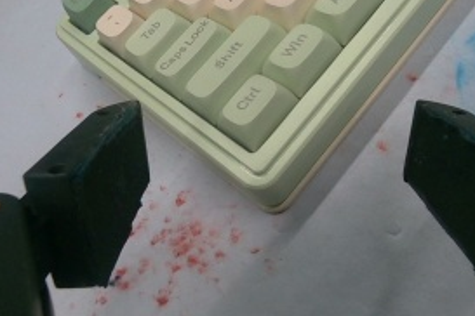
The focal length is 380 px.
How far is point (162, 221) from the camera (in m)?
0.14
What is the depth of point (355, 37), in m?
0.12
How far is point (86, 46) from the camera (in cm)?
16.2
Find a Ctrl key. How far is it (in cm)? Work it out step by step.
Pixel: (261, 103)
Edge pixels: (233, 137), (277, 84)
Span in pixels = sqrt((277 - 233)**2 + (137 - 84)**2) = 69 px
Physical span ~ 2.2 cm
Depth = focal length * physical span / span in pixels = 380 * 2.2 / 69 = 12.1 cm
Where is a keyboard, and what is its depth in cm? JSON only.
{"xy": [256, 35], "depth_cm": 12.8}
